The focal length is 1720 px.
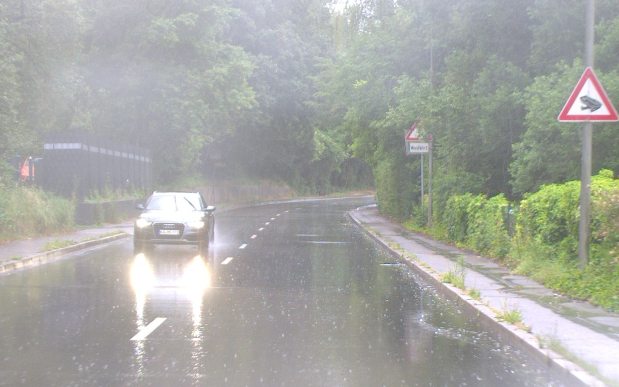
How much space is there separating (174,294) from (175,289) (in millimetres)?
238

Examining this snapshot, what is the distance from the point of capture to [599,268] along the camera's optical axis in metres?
22.8

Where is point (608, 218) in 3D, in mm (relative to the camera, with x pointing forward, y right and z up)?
(24478, 4275, -349)

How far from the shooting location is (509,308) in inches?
835

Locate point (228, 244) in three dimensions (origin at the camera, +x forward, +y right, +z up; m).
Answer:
(45.29, -2.13, -1.34)

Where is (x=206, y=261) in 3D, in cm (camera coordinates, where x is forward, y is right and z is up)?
(4355, -261, -172)

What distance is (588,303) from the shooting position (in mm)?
22487

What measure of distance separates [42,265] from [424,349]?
22084 millimetres

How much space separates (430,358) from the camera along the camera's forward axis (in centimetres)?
5322

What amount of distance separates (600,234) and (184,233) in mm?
21283

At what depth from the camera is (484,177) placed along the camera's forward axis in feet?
156

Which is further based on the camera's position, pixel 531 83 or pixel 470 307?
pixel 531 83

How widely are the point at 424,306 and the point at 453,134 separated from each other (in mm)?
5815

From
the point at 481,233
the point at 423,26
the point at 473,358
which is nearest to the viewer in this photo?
the point at 481,233

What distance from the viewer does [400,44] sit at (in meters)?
64.7

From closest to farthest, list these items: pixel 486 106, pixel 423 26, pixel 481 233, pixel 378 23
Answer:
pixel 481 233, pixel 486 106, pixel 423 26, pixel 378 23

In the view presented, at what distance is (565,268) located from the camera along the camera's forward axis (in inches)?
1018

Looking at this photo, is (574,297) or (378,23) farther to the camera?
(378,23)

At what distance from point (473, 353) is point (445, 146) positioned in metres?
6.68

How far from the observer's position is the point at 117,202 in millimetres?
60367

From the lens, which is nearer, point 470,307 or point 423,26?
point 470,307

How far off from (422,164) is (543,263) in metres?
35.5

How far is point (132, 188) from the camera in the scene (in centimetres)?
7031
